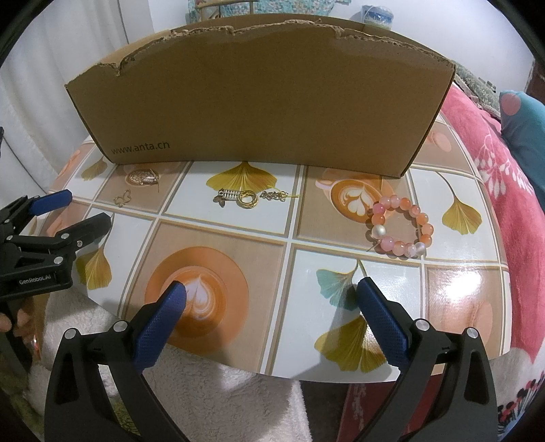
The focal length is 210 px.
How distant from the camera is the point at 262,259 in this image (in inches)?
5.35

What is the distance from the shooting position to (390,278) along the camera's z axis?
0.409ft

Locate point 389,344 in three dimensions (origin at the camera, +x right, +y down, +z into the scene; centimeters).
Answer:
(5.5, 5.4, 7.3)

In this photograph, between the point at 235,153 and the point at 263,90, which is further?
the point at 235,153

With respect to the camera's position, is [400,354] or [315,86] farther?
[315,86]

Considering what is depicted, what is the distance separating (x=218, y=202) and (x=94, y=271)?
126 millimetres

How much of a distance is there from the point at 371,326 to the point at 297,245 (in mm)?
72

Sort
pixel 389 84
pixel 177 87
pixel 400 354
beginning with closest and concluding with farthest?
pixel 400 354 < pixel 389 84 < pixel 177 87

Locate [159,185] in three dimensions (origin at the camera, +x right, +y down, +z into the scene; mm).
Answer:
(-100, -37, 172)

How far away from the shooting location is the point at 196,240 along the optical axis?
0.472 feet

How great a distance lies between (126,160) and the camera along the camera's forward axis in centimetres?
18.7

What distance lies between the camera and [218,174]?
6.89 inches

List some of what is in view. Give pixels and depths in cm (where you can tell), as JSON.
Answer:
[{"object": "pink bead bracelet", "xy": [398, 225]}, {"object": "small crystal brooch", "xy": [144, 177], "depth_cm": 17.9}, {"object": "pink blanket", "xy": [503, 204]}, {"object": "gold butterfly pendant", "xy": [122, 197], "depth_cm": 16.8}, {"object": "torn cardboard box", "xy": [259, 112], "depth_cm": 13.5}]

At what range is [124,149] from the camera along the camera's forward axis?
6.71 inches

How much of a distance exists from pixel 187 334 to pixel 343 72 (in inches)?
7.37

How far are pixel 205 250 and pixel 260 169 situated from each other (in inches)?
3.25

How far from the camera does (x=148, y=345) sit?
6.8cm

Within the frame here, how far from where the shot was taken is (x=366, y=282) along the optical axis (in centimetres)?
10.9
